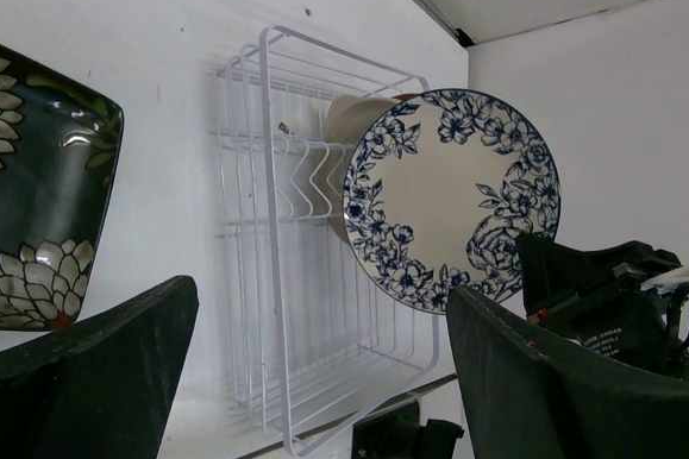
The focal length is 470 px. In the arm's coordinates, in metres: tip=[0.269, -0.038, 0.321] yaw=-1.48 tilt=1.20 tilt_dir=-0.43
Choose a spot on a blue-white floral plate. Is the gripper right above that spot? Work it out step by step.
Blue-white floral plate: pixel (452, 173)
Where the gripper would land: (4, 271)
Gap right in the picture ~ 0.319 m
Gap up in the picture ~ 0.099 m
Picture right, in the arm's axes = (cos(yaw), sin(yaw)) = (cos(-1.48), sin(-1.48)) = (0.091, -0.996)
Picture up, in the arm's axes = (-sin(yaw), cos(yaw)) = (0.996, 0.091)
Move = gap right * picture right + gap up * picture up = 0.319 * (0.091, -0.996) + 0.099 * (0.996, 0.091) = (0.128, -0.309) m
Target = tip + move = (0.269, -0.038) + (0.128, -0.309) = (0.397, -0.347) m
Distance to move = sqrt(0.128**2 + (-0.309)**2) = 0.334 m
Lined up (within 0.02 m)? 0.334 >= 0.02, so no
